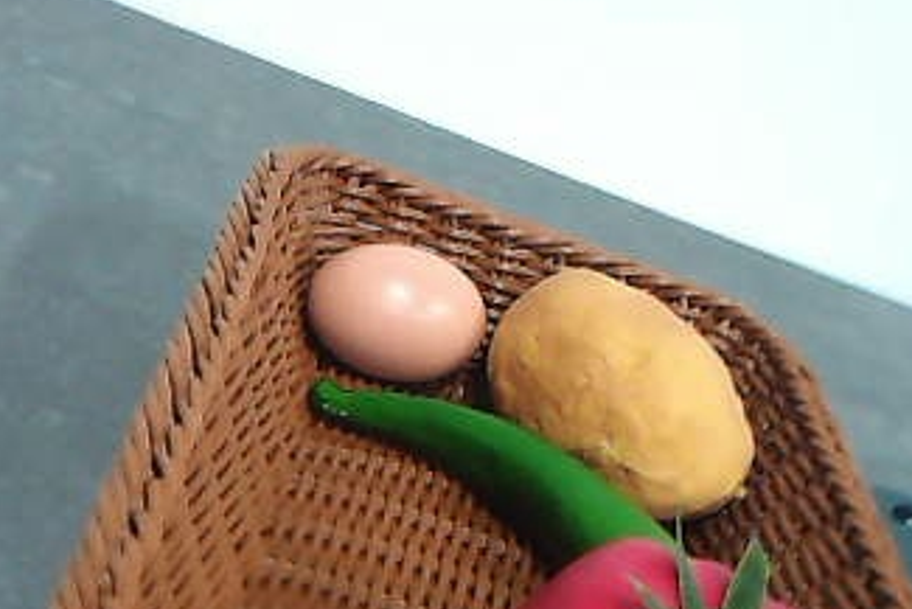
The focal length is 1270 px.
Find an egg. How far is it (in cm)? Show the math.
Position in the image: (397, 312)
Edge pixels: (307, 312), (486, 312)
Size in pixels = 486 - 307 = 179 px
Real size ~ 5.8 cm
Depth = focal length * real size / size in pixels = 1270 * 5.8 / 179 = 41.2 cm
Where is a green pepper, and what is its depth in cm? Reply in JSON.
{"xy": [500, 461], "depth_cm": 36.5}
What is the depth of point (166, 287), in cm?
43.7
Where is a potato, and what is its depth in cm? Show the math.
Position in the image: (621, 391)
Edge pixels: (509, 310), (748, 468)
Size in pixels = sqrt((748 - 509)**2 + (468 - 310)**2) = 287 px
Real size ~ 8.7 cm
Depth = focal length * real size / size in pixels = 1270 * 8.7 / 287 = 38.5 cm
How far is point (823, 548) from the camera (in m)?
0.350
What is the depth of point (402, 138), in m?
0.667
